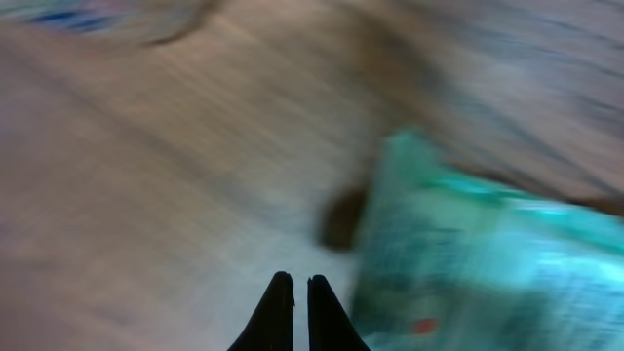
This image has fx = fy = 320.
The image puts point column 77, row 194 at a depth of 0.138 m.
Point column 424, row 272 has a depth from the camera of 0.100 m.
Looking through the camera, point column 579, row 145 is about 0.085 m away.
From the lens, point column 488, row 321 is about 0.098 m away.
The camera sees point column 449, row 253 at a depth of 0.097 m.
The segment joining point column 77, row 194 and point column 579, row 145 has a length of 0.184 m.
